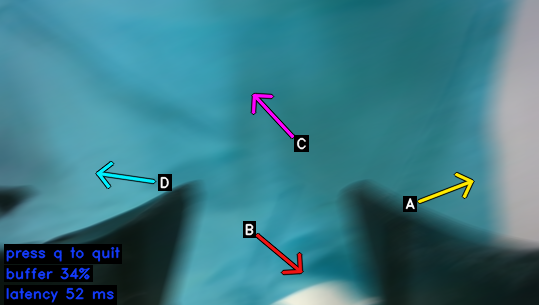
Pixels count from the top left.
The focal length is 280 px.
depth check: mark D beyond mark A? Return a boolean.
true
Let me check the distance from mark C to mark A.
156 mm
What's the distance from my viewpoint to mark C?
206 mm
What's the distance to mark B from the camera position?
231 mm
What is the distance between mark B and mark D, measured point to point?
225 mm
